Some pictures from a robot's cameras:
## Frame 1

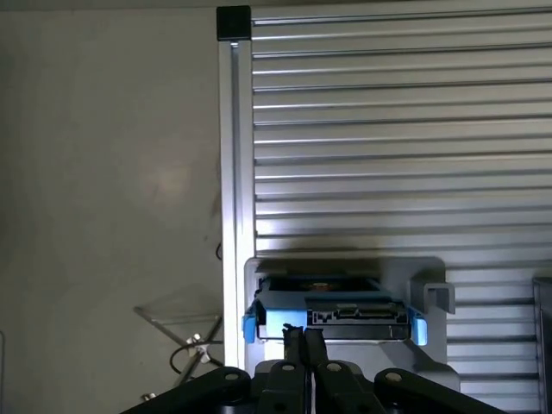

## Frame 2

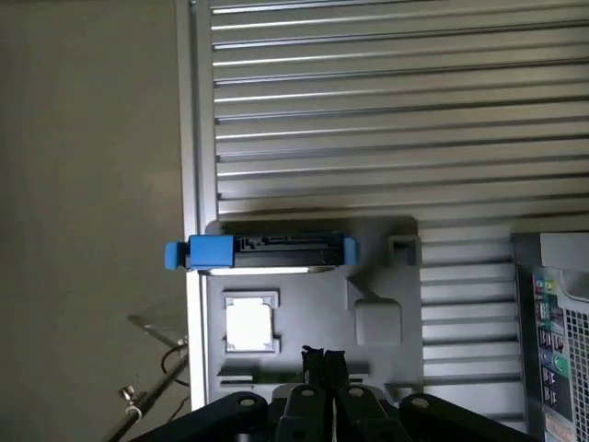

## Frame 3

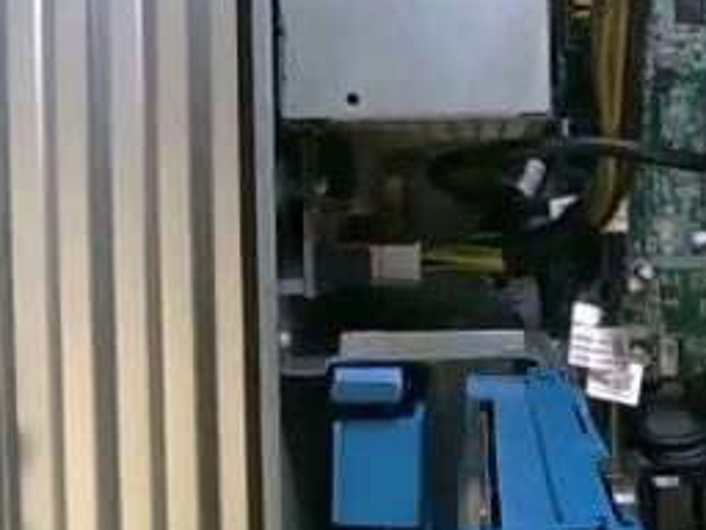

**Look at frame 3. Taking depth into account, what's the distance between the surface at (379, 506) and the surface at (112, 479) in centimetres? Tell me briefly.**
Estimated: 20.5 cm.

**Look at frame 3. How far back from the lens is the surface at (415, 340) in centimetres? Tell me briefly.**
26.4 cm.

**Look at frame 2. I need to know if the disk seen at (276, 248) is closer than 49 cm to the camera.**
Yes.

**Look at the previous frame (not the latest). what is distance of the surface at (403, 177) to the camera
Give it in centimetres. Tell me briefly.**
Close to 37.5 cm.

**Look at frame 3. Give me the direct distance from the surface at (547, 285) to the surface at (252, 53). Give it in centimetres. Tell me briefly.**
Approximately 16.3 cm.

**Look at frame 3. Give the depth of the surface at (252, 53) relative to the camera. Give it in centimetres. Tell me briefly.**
Looks like 25.2 cm.

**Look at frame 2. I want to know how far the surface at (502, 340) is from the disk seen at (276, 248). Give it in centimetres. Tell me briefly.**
About 28.4 cm apart.

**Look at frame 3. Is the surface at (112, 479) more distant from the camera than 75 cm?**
No.

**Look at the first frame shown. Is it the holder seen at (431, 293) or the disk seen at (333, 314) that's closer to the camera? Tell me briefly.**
The disk sits closer.

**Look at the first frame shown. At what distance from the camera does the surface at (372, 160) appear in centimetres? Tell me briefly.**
37.5 cm or so.

